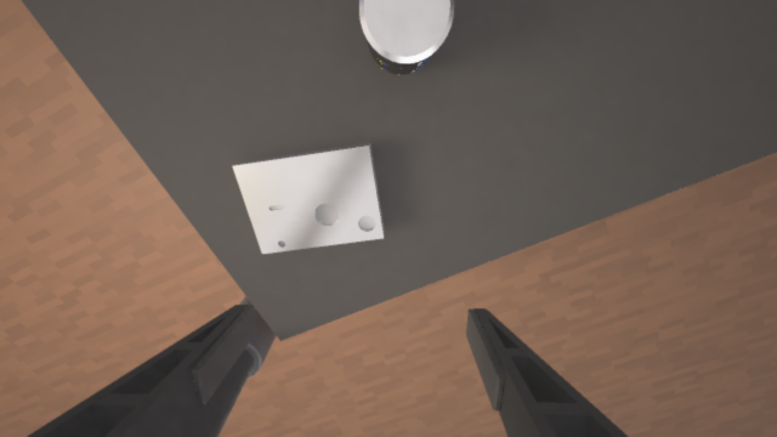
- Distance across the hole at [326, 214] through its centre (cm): 3.0
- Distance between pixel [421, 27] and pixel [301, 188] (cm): 21.3
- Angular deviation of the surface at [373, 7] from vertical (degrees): 90
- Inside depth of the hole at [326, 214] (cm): 0.6
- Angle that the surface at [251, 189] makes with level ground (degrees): 0
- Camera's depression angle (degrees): 69
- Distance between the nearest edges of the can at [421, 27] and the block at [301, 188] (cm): 8.2
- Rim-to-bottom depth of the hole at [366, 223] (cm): 0.9
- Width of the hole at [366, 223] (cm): 2.2
